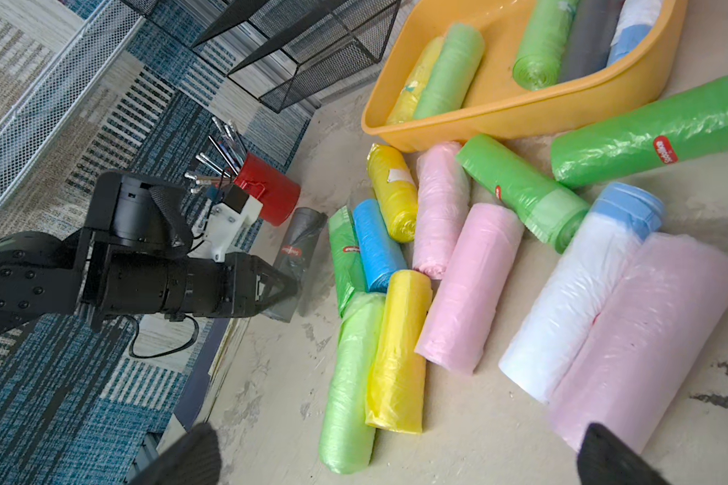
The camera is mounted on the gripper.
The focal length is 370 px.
From the camera's perspective, should a hand pushing the pink roll seen at (x=674, y=292) sideways toward the gripper start on its left or right side?
Answer: right
Which way does the pink roll seen at (x=674, y=292) travel if it's shoved inward, toward the photo's middle, right or left?
Answer: left
